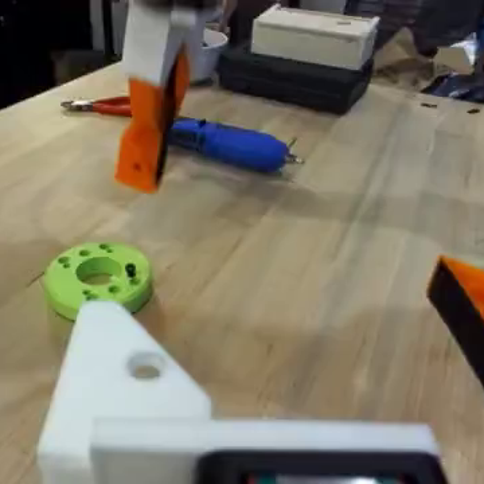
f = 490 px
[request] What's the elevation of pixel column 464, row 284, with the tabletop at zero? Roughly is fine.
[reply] 0.19m
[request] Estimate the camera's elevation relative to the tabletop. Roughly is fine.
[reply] 0.28m
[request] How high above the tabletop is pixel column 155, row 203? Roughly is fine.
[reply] 0.00m
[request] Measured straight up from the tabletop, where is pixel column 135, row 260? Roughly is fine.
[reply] 0.02m
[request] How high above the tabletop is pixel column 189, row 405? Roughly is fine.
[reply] 0.20m
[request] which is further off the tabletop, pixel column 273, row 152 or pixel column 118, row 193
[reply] pixel column 273, row 152
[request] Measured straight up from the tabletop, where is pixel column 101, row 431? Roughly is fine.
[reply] 0.21m
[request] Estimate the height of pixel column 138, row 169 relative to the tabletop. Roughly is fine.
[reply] 0.08m
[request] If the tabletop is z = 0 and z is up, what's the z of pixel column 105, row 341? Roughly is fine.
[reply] 0.20m
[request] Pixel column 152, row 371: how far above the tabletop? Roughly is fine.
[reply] 0.20m
